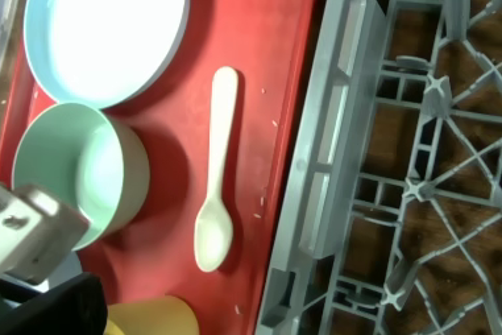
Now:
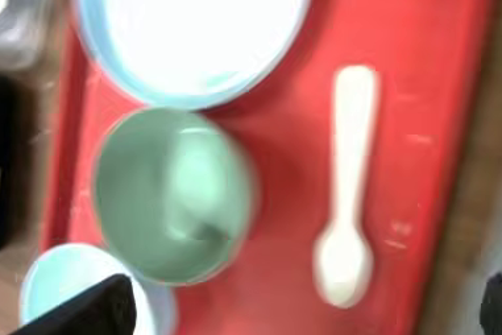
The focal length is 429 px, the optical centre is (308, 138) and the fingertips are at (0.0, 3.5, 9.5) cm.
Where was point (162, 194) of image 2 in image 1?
[75, 182]
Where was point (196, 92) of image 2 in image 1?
[108, 97]
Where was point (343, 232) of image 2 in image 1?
[212, 206]
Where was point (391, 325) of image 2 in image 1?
[252, 288]
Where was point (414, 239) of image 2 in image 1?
[267, 209]
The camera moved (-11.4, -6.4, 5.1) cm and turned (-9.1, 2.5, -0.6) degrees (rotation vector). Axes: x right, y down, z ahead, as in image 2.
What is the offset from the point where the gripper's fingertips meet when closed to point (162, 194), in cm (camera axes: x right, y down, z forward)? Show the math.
Match in image 1: (75, 182)
Lens distortion: small
Without the rotation = (75, 182) rotated by (9.1, -2.5, 0.6) degrees = (51, 111)
Shift in x = 51 - 162 = -111 px
Pixels from centre = 51 - 308 = -257 px
Depth = (focal length * move right - pixels from centre * move ahead) / shift = (429 * (-11.4) - (-257) * 5.1) / (-111) = (-4890.6 - (-1310.7)) / (-111) = -3579.9 / (-111) = 32.3 cm
Right of the camera = (x - centre x) * depth / focal length = (162 - 308) * 32.3 / 429 = -11.0 cm
Down from the camera = (y - centre y) * depth / focal length = (194 - 138) * 32.3 / 429 = 4.2 cm
From the fingertips = (right, down, depth) - fingertips = (-11.0, 4.2, 32.3) - (0.0, 3.5, 9.5) = (-11.0, 0.7, 22.8) cm
Between the fingers? no
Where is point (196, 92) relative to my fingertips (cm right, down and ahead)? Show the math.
Match in image 1: (108, 97)
Lens distortion: small
Without the rotation = (108, 97) rotated by (9.1, -2.5, 0.6) degrees = (79, 23)
Shift in x = 79 - 196 = -117 px
Pixels from centre = 79 - 308 = -229 px
Depth = (focal length * move right - pixels from centre * move ahead) / shift = (429 * (-11.4) - (-229) * 5.1) / (-117) = (-4890.6 - (-1167.9)) / (-117) = -3722.7 / (-117) = 31.8 cm
Right of the camera = (x - centre x) * depth / focal length = (196 - 308) * 31.8 / 429 = -8.3 cm
Down from the camera = (y - centre y) * depth / focal length = (92 - 138) * 31.8 / 429 = -3.4 cm
From the fingertips = (right, down, depth) - fingertips = (-8.3, -3.4, 31.8) - (0.0, 3.5, 9.5) = (-8.3, -6.9, 22.3) cm
Between the fingers? no
